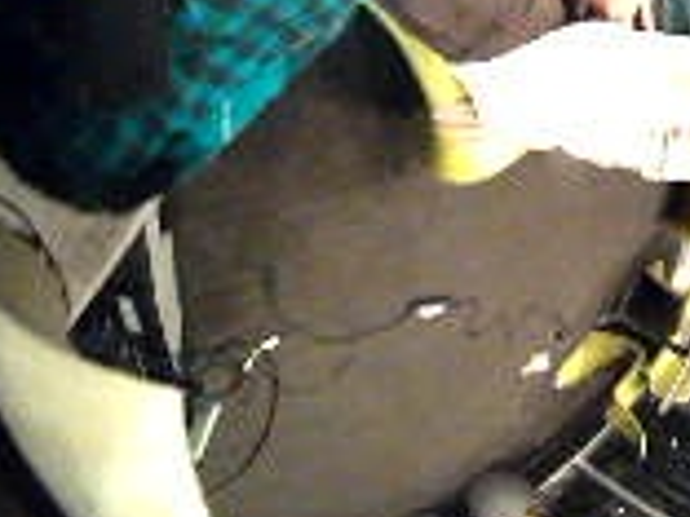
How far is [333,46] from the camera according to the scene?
0.772 m

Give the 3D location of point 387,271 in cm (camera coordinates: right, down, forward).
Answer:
(13.7, 4.5, 118.2)

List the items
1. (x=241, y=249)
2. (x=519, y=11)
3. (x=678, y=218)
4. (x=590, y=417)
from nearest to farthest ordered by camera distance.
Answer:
(x=519, y=11), (x=241, y=249), (x=678, y=218), (x=590, y=417)

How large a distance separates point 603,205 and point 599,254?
13.59 inches

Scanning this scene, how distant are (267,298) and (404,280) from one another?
452mm

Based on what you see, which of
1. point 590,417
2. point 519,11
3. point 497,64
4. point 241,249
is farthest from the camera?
point 590,417

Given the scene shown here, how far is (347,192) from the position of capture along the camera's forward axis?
3.272 ft

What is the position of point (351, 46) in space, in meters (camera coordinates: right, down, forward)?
(-0.025, -0.522, 0.777)

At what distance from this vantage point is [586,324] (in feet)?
6.248

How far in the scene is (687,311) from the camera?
68.28 inches

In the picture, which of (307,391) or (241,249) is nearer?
(241,249)

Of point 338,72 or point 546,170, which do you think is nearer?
point 338,72

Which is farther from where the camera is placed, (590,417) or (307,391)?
(590,417)

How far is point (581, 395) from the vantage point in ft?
8.241

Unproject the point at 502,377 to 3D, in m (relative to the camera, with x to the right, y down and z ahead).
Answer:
(0.780, 0.714, 1.786)

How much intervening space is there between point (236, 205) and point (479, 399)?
158.9 cm

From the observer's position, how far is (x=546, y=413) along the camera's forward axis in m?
2.342

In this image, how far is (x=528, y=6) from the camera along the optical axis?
26.8 cm

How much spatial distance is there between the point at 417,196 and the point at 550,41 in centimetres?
76.3

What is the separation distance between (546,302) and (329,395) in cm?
113.3

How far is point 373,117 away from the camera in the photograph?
89.2cm

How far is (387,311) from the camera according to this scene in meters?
1.273

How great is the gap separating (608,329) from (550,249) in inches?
50.84
